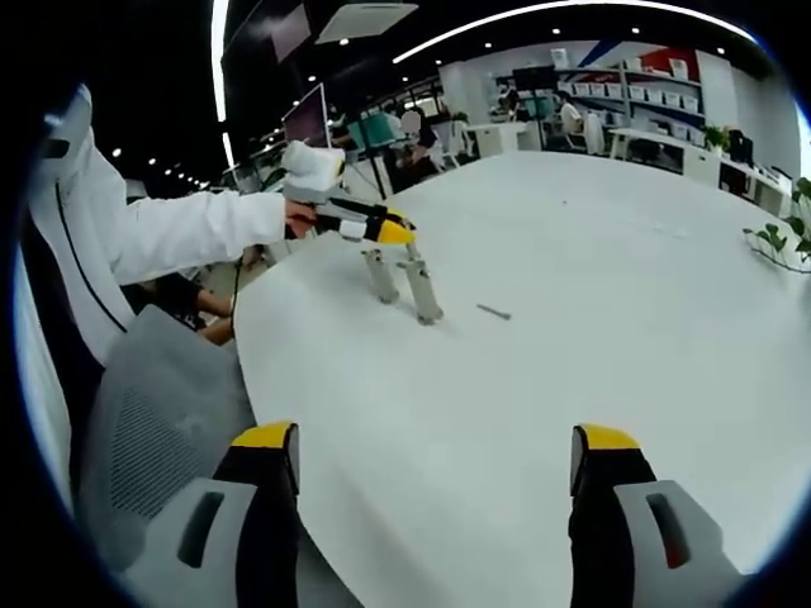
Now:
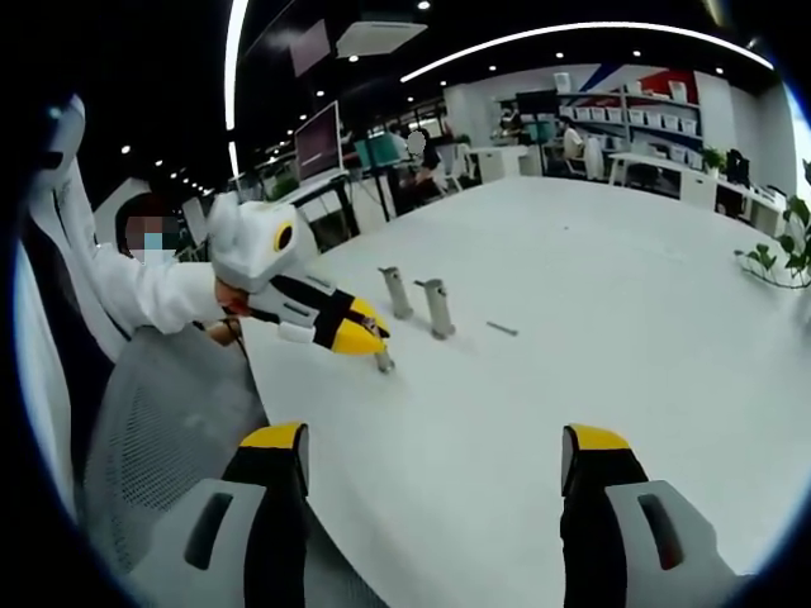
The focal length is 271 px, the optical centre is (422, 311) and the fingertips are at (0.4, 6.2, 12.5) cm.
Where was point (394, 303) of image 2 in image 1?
[379, 287]
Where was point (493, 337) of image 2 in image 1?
[484, 321]
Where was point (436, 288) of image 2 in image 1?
[418, 270]
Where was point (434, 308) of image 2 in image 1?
[417, 291]
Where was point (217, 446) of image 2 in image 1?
[206, 446]
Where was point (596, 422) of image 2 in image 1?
[604, 420]
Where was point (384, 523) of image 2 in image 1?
[381, 515]
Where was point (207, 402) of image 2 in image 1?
[196, 403]
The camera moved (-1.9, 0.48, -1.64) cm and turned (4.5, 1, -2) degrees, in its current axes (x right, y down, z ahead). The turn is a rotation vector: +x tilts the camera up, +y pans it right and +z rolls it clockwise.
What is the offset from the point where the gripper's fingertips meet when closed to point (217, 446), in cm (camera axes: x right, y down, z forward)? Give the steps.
Match in image 1: (206, 446)
Lens distortion: too large to triangulate
Depth ~ 18.0 cm
Right of the camera ~ -19.8 cm
Down from the camera ~ 13.1 cm
From the fingertips = (right, down, depth) - fingertips = (-19.8, 13.1, 18.0) - (0.4, 6.2, 12.5) = (-20.2, 6.9, 5.5) cm
Would the fingertips close on that exact spot? no
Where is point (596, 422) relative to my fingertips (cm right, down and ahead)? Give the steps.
Match in image 1: (604, 420)
Lens distortion: too large to triangulate
Depth ~ 17.0 cm
Right of the camera ~ 13.9 cm
Down from the camera ~ 8.9 cm
From the fingertips = (right, down, depth) - fingertips = (13.9, 8.9, 17.0) - (0.4, 6.2, 12.5) = (13.5, 2.7, 4.5) cm
Would the fingertips close on that exact spot? no
